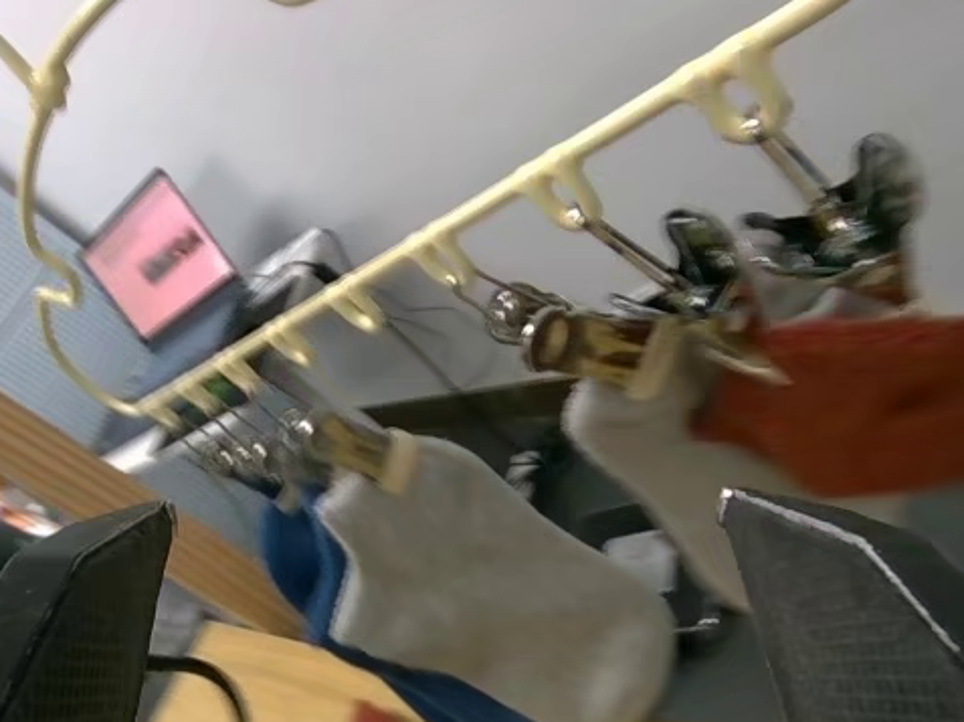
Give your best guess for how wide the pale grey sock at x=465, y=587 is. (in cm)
7.8 centimetres
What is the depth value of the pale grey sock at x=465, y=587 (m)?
0.317 metres
